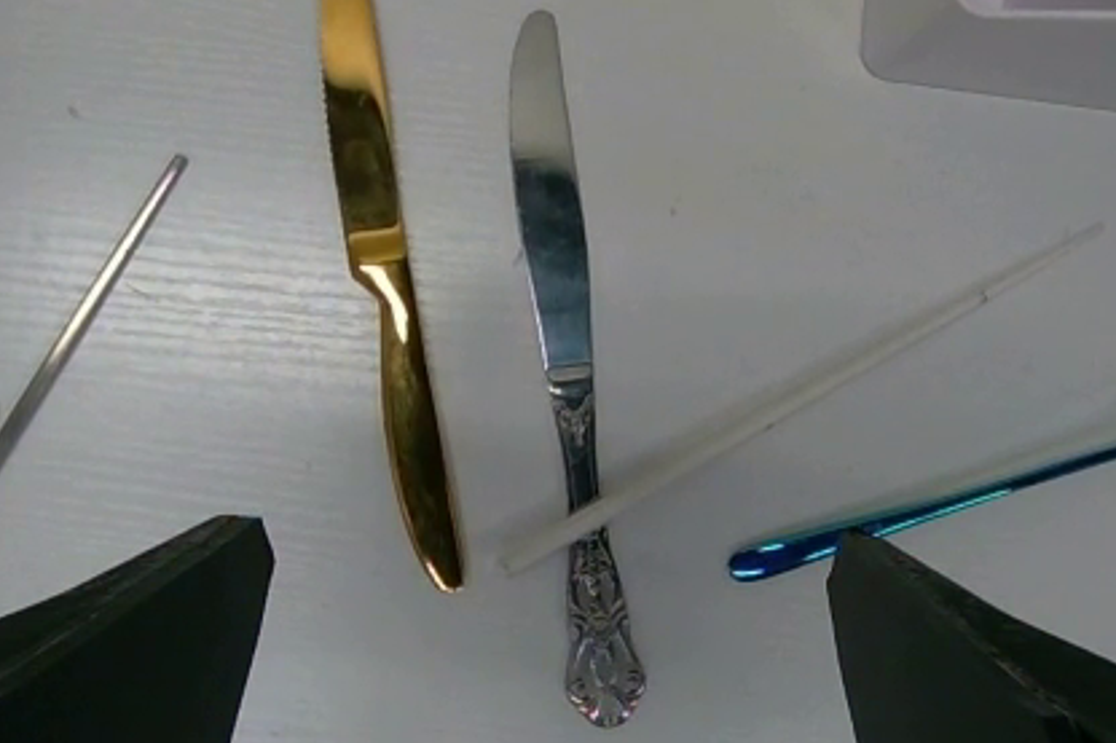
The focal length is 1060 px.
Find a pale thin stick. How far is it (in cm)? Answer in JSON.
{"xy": [779, 406], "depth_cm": 34.5}
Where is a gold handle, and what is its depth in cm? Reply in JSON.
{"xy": [409, 406], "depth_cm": 33.0}
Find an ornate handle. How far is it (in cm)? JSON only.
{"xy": [604, 674], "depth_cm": 34.6}
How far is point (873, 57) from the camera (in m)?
0.333
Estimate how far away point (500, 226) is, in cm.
33.2
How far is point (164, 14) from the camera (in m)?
0.315
